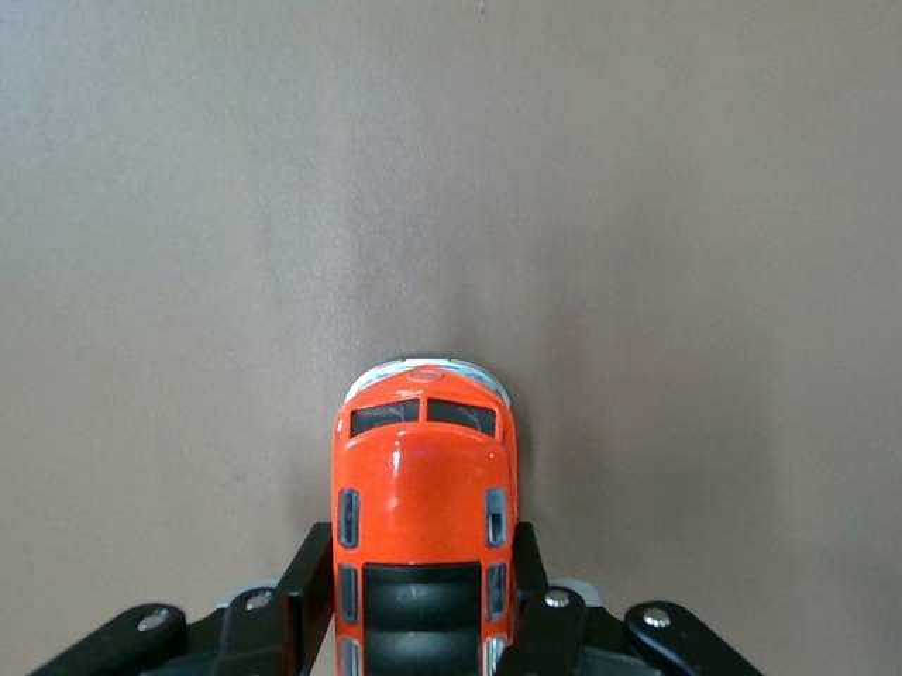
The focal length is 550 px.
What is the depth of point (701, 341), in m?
0.17
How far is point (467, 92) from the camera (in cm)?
17.0
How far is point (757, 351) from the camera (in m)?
0.17
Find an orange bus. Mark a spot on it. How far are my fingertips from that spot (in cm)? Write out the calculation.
Where the fingertips would meet: pixel (421, 550), depth ≈ 16.4 cm
Orange bus: pixel (424, 442), depth ≈ 13.0 cm
Forward = object depth - fingertip depth = 13.0 - 16.4 = -3.4 cm
Right of the fingertips ≈ 0.3 cm
Down from the fingertips ≈ -3.9 cm
Straight-line distance = √(forward² + right² + down²) = √((-3.4)² + 0.3² + (-3.9)²) = 5.2 cm
